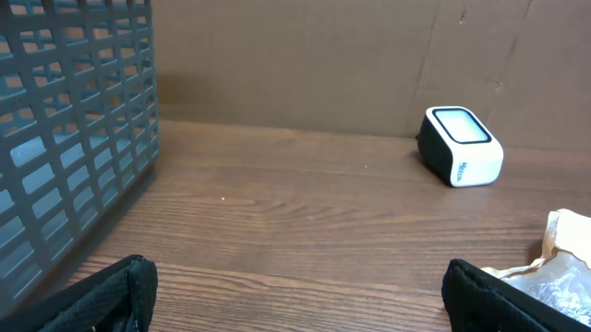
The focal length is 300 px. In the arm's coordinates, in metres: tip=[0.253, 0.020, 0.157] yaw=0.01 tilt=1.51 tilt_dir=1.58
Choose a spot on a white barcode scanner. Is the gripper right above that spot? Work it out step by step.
White barcode scanner: pixel (460, 148)
Where the gripper would land: below the image
Offset right in the image ≈ 0.244 m
Offset up in the image ≈ 0.323 m
Image right, in the arm's axes = (cos(yaw), sin(yaw)) = (cos(0.01), sin(0.01)) = (1.000, 0.010)
Image up, in the arm's axes = (-sin(yaw), cos(yaw)) = (-0.010, 1.000)
Move = offset right × image right + offset up × image up = 0.244 × (1.000, 0.010) + 0.323 × (-0.010, 1.000) = (0.241, 0.325) m
New position = tip + move = (0.253, 0.020) + (0.241, 0.325) = (0.494, 0.345) m
Distance to move = √(0.241² + 0.325²) = 0.405 m
Lined up (within 0.02 m)? 0.405 ≥ 0.02, so no
